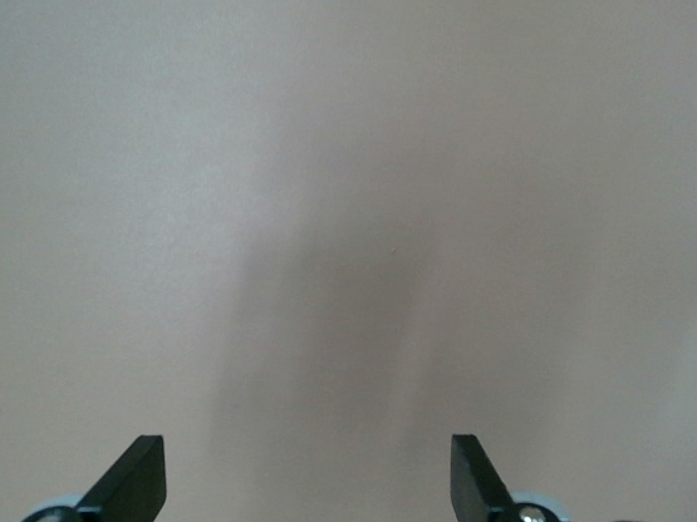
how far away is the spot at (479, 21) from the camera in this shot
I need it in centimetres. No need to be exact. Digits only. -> 38
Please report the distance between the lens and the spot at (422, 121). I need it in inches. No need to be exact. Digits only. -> 15
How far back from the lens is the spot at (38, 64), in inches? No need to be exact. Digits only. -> 13
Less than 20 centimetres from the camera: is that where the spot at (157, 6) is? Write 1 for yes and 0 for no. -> 0
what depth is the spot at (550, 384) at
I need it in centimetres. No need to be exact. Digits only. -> 42
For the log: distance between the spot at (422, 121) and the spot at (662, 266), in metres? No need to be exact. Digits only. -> 0.25
